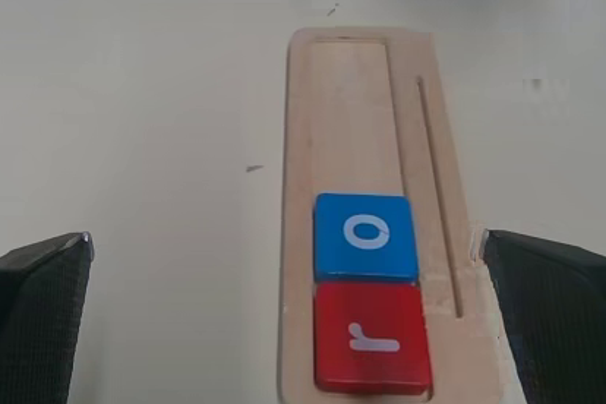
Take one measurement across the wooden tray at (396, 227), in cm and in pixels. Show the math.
Actual span ≈ 6.0 cm
Edge pixels: (284, 227), (469, 227)
Span in pixels = 469 − 284 = 185 px
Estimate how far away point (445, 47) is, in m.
0.250
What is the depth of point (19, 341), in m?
0.073
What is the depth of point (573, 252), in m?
0.085
